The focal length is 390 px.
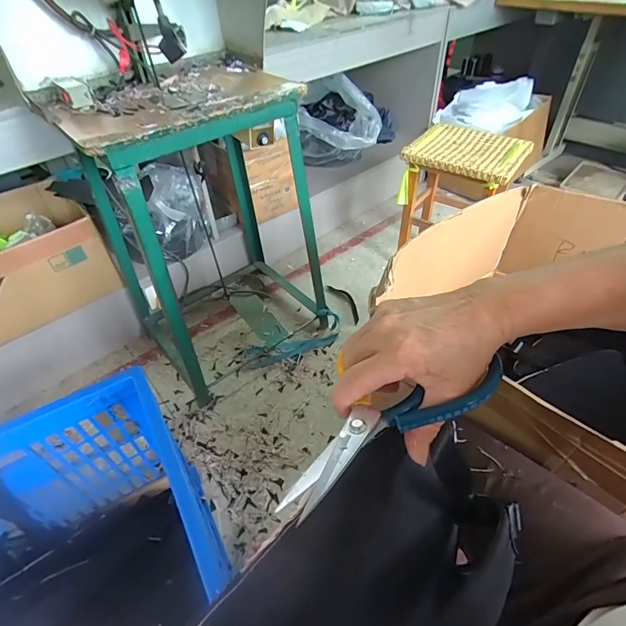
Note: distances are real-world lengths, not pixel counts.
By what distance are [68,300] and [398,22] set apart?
5.021 ft

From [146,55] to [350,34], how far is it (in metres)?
0.807

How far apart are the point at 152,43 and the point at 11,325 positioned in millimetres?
843

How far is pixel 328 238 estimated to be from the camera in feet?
6.161

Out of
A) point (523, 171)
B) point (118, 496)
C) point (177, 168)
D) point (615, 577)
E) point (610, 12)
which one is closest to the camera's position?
point (615, 577)

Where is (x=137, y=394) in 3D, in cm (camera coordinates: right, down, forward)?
(-33.2, 15.5, 73.6)

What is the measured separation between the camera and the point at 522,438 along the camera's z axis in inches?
20.38

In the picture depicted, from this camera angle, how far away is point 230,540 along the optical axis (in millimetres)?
930

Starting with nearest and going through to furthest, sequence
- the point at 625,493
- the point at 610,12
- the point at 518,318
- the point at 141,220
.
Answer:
the point at 518,318 → the point at 625,493 → the point at 141,220 → the point at 610,12

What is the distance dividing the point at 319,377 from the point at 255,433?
267mm

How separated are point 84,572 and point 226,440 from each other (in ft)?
1.453

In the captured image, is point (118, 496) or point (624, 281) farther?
point (118, 496)

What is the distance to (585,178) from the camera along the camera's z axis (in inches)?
75.44

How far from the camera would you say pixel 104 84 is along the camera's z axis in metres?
0.894

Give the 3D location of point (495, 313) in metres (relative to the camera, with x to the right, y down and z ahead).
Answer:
(0.124, 0.000, 0.263)

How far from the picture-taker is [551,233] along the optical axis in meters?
0.870

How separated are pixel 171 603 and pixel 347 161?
5.634ft

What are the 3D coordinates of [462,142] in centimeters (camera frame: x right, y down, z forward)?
(50.1, -57.1, 130.2)

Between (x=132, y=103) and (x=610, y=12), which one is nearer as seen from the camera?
(x=132, y=103)

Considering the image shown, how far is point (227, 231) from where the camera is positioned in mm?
1477

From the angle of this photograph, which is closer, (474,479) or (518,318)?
(518,318)

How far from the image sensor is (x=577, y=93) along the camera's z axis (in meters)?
1.932

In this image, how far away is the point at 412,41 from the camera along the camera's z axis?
151.8 centimetres
